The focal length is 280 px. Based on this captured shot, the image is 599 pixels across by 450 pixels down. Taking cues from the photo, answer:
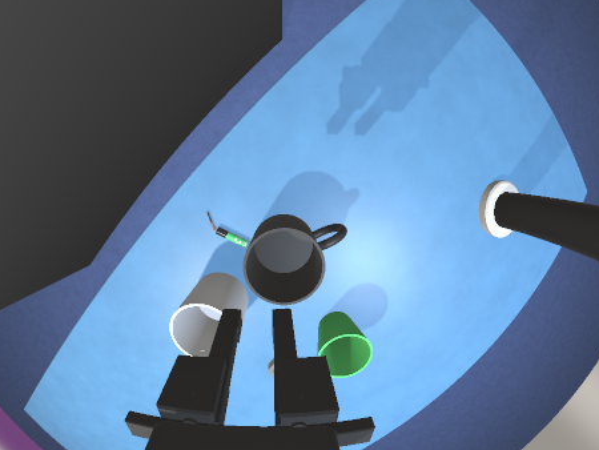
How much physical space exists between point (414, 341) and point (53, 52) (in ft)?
2.569

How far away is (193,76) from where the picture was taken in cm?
77.2

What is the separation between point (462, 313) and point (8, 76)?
0.851 metres

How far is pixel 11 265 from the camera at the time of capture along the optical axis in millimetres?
534

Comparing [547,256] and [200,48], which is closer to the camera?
[547,256]

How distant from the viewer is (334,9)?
42.78 inches

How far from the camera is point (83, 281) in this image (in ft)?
4.105

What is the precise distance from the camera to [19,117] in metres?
0.292

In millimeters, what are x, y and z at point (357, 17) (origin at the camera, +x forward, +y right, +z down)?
(319, 94, -293)

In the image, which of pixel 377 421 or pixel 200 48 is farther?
pixel 200 48

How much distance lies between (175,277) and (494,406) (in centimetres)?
277.0

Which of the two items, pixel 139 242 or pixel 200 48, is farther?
pixel 200 48

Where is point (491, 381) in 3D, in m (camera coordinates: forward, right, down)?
(1.591, 1.519, 1.232)

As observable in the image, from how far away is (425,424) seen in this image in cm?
160.6

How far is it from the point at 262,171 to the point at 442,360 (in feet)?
1.492

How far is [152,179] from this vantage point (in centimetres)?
117.9

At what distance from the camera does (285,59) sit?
1123mm

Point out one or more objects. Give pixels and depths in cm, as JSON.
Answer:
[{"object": "battery", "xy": [232, 237], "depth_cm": 35.4}, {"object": "mug", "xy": [288, 258], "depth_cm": 37.0}, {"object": "cup", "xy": [344, 349], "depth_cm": 37.3}]
